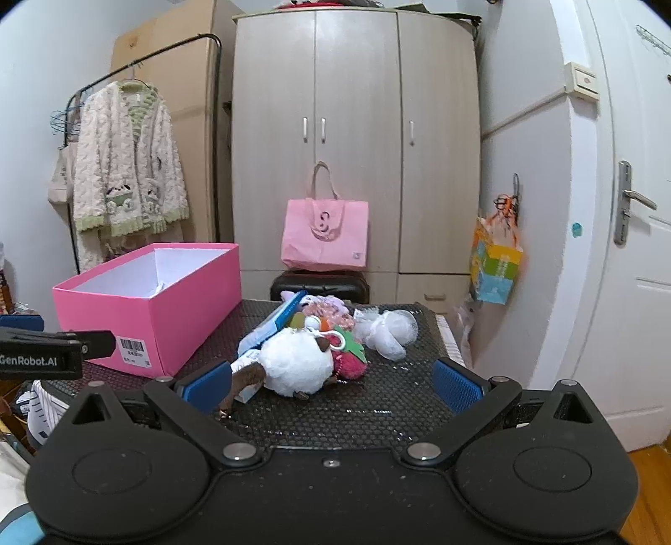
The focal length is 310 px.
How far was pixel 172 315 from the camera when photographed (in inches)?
13.54

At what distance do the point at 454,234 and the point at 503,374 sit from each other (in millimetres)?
620

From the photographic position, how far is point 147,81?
3.754ft

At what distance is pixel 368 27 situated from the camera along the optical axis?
37.82 inches

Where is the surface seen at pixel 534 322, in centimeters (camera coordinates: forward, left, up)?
(74.9, -57.8, -8.9)

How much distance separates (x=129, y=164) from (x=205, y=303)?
0.946 metres

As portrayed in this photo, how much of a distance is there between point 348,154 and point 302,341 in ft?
3.395

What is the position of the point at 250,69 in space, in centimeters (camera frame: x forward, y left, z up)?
(104.8, 33.8, 93.7)

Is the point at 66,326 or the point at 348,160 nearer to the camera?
the point at 66,326

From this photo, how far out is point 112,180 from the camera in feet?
2.971

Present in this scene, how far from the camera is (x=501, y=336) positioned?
98.5cm

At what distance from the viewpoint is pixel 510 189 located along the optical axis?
3.024ft

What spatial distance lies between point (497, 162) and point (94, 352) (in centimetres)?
131.1

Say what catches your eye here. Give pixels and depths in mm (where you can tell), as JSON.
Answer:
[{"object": "dark stool", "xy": [321, 287]}, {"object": "white plush toy", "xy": [296, 362], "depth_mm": 308}, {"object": "white door", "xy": [629, 251]}, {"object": "wardrobe", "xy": [357, 138], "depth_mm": 1140}, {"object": "red strawberry plush", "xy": [350, 362], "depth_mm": 349}, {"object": "white mesh puff", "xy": [392, 329]}]

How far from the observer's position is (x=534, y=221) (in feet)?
2.494

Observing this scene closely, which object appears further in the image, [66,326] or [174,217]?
[174,217]

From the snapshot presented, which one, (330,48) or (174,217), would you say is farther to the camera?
(174,217)

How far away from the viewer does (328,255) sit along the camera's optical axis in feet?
3.755
